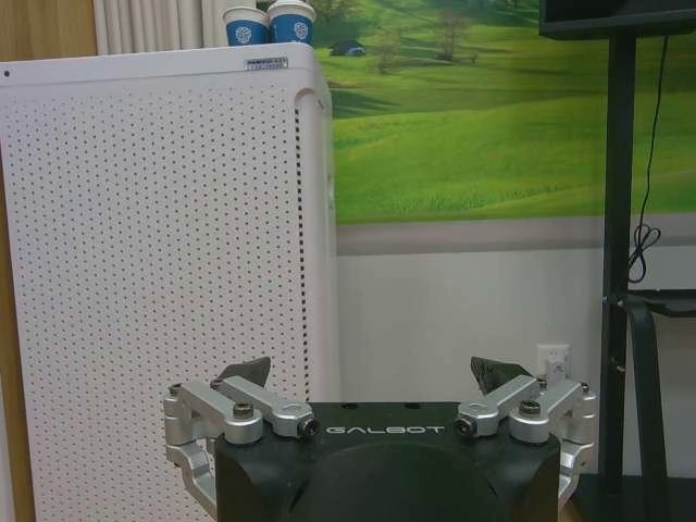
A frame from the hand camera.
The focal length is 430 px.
Query: From where this photo was taken, how far away is the spot at column 504, row 257?
A. 160.1cm
B. 225.7cm
C. 80.5cm
D. 113.5cm
Result: D
Query: From where this photo was taken, how far away is the spot at column 569, row 147?
A. 109.2cm
B. 20.6cm
C. 62.6cm
D. 35.9cm
Result: A
Query: From where this photo was taken, how far away is the spot at column 680, row 191?
A. 214.1cm
B. 107.8cm
Result: B
Query: From where this photo was taken, how far away is the spot at column 398, row 166?
A. 113.7cm
B. 69.2cm
Result: A
Query: From where this photo was taken, how far away is the spot at column 340, row 185?
A. 76.7cm
B. 115.5cm
C. 173.9cm
Result: B
Query: From where this photo was taken, how far away is the spot at column 646, row 293?
A. 10.7cm
B. 48.9cm
C. 104.8cm
D. 22.9cm
Result: C
Query: I'd like the distance from the camera to the spot at column 139, row 156.
A. 47.1cm
B. 70.3cm
Result: B
